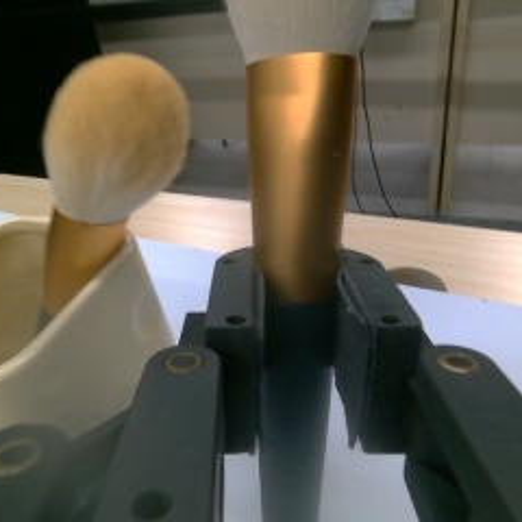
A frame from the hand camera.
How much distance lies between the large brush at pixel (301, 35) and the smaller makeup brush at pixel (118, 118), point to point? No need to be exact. approximately 8 centimeters
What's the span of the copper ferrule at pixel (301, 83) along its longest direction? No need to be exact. approximately 4 centimeters
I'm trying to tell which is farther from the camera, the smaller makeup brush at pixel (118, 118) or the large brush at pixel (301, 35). the smaller makeup brush
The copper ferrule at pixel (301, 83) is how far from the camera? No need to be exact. approximately 7 centimeters
